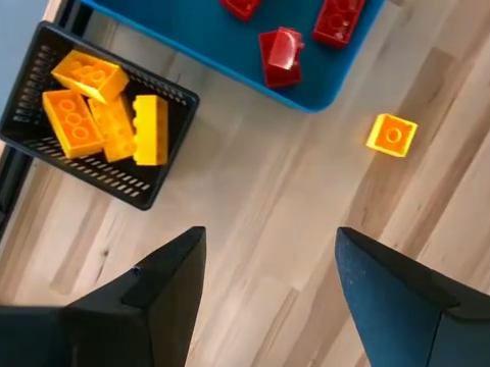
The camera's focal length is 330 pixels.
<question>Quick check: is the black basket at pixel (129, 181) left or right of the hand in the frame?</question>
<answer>Left</answer>
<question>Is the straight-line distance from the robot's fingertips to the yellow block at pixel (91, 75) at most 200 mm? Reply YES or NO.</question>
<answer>NO</answer>
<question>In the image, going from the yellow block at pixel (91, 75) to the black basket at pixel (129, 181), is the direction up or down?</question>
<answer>Down</answer>
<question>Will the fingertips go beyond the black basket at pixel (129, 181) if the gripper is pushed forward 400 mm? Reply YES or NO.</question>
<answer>YES</answer>
